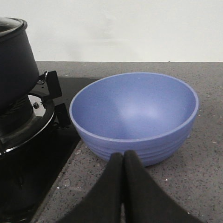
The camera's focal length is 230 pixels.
The light blue ribbed bowl at pixel (134, 116) lies at a distance from the point at (200, 163) of about 111 millimetres.
A straight line from the point at (29, 111) to the point at (81, 56) would be 269 millimetres long.
Between the point at (202, 87) and the point at (33, 146), the nearer to the camera turns out to be the point at (33, 146).
The distance from the camera to the light blue ribbed bowl at pixel (134, 116) comes out to 329 millimetres.
The estimated depth of the point at (81, 56) from the camera is 586 millimetres.
